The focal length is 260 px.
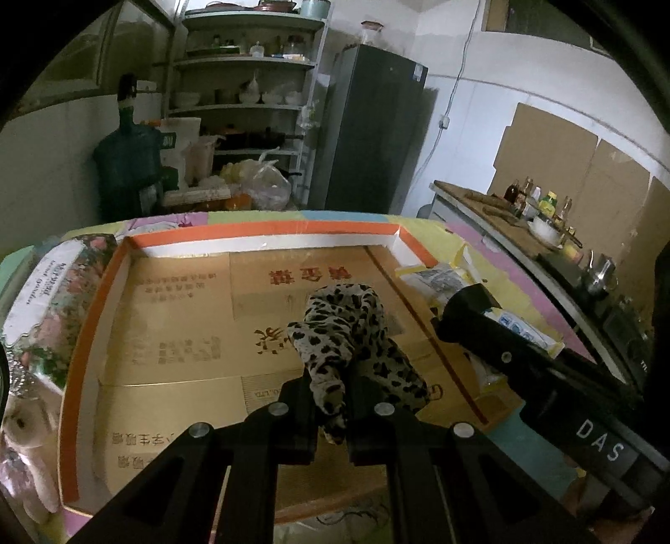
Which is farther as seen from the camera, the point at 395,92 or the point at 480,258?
the point at 395,92

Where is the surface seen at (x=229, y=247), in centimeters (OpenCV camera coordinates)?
(-9.8, -4.2, 22.8)

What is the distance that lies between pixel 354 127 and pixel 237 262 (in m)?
1.648

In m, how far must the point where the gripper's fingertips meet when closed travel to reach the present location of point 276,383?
0.043

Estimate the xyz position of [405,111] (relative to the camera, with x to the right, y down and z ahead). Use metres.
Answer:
(0.521, -1.289, 1.443)

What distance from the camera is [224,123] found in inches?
57.20

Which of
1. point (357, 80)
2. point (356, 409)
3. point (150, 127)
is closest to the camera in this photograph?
point (356, 409)

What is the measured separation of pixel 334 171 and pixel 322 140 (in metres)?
0.321

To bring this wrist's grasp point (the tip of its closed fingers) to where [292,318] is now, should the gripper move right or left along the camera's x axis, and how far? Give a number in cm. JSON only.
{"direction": "left", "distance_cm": 3.0}

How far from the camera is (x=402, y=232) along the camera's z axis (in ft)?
0.925

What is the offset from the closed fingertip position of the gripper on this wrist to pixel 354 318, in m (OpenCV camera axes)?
(0.012, -0.021, 0.003)

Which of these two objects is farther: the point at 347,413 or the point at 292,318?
the point at 292,318

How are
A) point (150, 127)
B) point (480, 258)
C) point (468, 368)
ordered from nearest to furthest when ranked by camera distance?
point (468, 368) → point (480, 258) → point (150, 127)

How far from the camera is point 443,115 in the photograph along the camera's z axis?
1.410 meters

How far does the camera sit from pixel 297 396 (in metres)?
0.087

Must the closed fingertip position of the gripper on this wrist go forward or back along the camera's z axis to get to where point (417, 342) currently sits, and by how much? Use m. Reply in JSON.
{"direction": "forward", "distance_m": 0.064}

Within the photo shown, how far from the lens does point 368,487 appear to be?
10.7 centimetres

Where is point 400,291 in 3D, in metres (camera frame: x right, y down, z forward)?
(0.064, -0.001, 0.239)

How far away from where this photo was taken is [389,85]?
1264 millimetres

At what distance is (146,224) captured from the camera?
0.260 m

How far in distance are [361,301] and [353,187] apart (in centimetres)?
184.0

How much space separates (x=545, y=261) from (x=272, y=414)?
86.7 centimetres

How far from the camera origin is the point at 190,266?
20.7 cm

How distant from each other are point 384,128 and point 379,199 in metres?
0.606

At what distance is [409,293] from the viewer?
0.240 meters

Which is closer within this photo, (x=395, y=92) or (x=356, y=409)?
(x=356, y=409)

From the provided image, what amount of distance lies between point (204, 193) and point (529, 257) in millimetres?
1081
